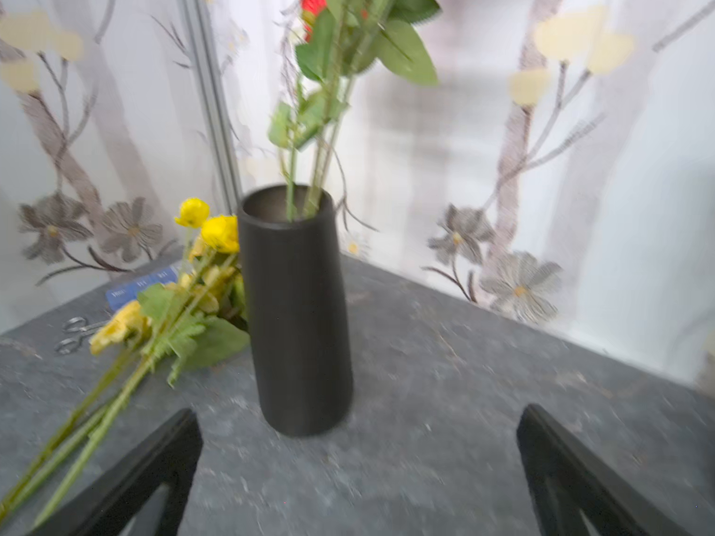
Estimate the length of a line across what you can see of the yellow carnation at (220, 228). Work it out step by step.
Real size ≈ 4.6 cm
Opposite edges: (220, 216), (220, 251)
Size in the image = 251 − 216 = 35 px
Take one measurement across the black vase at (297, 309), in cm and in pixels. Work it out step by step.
Real size ≈ 7.6 cm
Opposite edges: (249, 316), (345, 304)
Size in the image = √((345 − 249)² + (316 − 304)²) = 97 px
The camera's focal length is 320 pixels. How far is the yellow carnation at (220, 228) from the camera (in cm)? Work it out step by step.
Distance from the camera = focal length × real size ÷ size in the image = 320 × 4.6 ÷ 35 = 42.1 cm
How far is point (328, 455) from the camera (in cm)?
30.4
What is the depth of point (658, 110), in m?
0.312
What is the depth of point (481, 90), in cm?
38.9
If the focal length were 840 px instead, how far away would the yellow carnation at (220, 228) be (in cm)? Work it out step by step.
Distance from the camera = focal length × real size ÷ size in the image = 840 × 4.6 ÷ 35 = 110.4 cm
